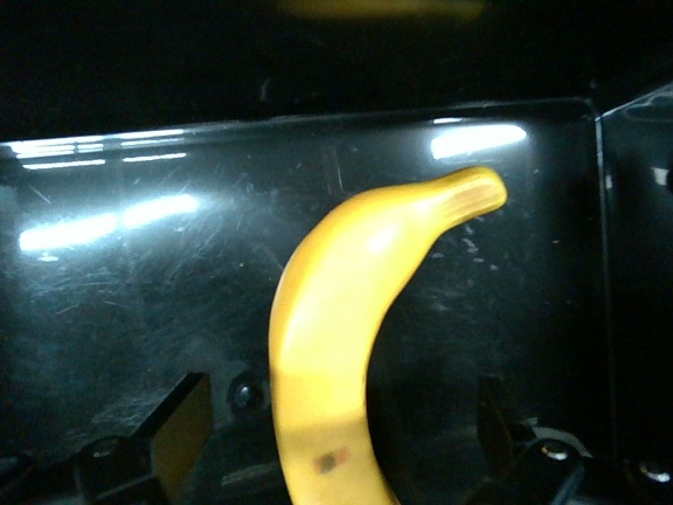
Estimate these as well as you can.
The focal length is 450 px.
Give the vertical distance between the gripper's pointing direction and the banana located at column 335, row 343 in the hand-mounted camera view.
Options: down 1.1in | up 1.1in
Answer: up 1.1in
